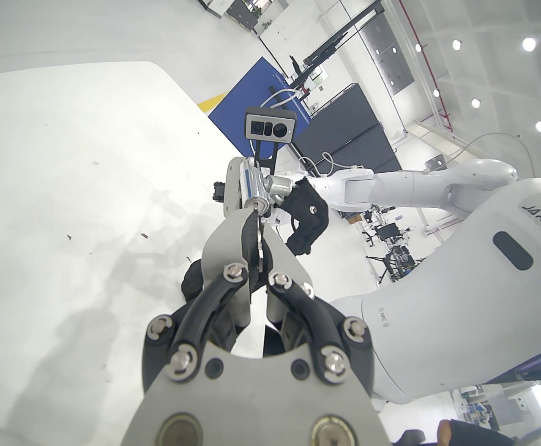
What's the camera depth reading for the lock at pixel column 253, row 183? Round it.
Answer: 7 inches.
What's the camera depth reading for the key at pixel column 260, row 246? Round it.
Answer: 5 inches.
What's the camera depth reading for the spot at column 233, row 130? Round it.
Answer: 45 inches.
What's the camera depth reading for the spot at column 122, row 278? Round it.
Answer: 10 inches.
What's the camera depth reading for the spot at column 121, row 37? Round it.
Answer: 62 inches.
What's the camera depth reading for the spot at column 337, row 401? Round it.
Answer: 2 inches.
